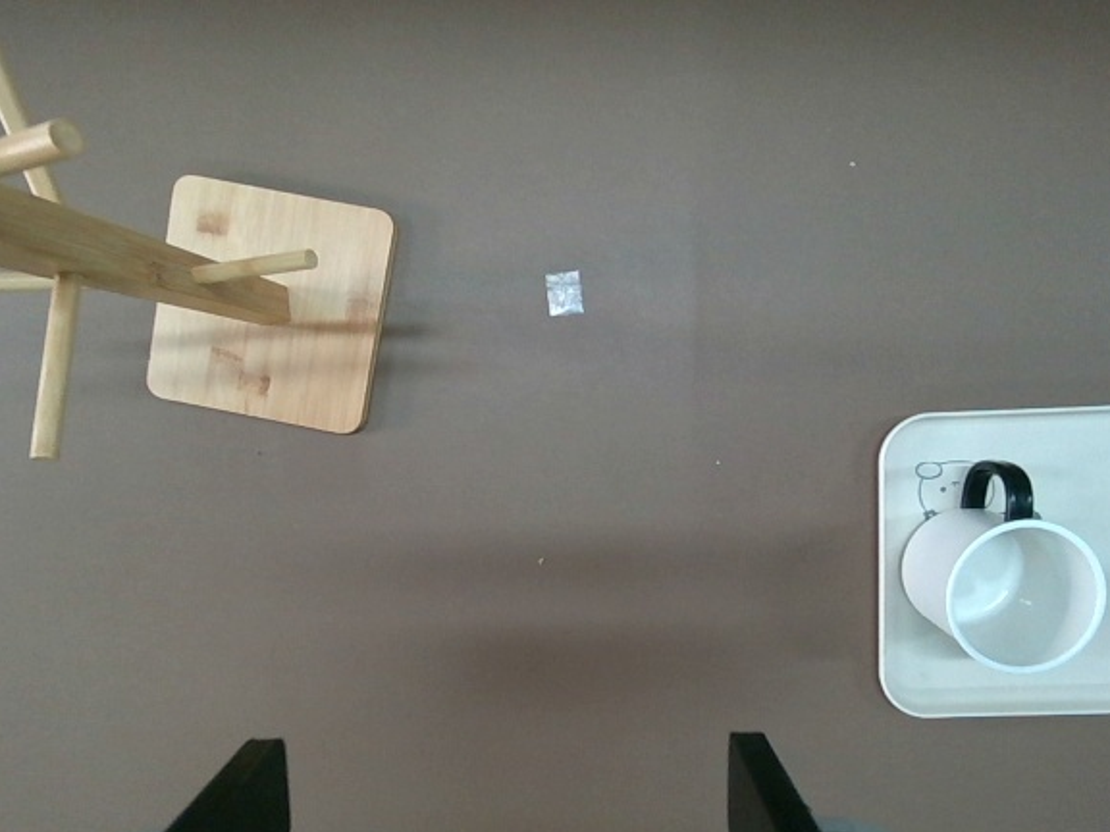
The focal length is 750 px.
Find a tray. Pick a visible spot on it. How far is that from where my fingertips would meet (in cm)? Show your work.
Where the fingertips would meet: pixel (512, 752), depth ≈ 16.4 cm
Tray: pixel (1095, 461), depth ≈ 52.2 cm
Ahead = object depth - fingertip depth = 52.2 - 16.4 = 35.8 cm
Right of the fingertips ≈ 38.8 cm
Down from the fingertips ≈ -6.9 cm
Distance = √(ahead² + right² + down²) = √(35.8² + 38.8² + (-6.9)²) = 53.2 cm
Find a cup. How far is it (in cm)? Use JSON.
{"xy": [1008, 582], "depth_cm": 53.2}
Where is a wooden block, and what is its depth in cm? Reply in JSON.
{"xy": [303, 374], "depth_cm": 53.5}
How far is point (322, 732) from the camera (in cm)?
56.4
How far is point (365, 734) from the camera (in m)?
0.563
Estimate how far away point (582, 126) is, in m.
0.520
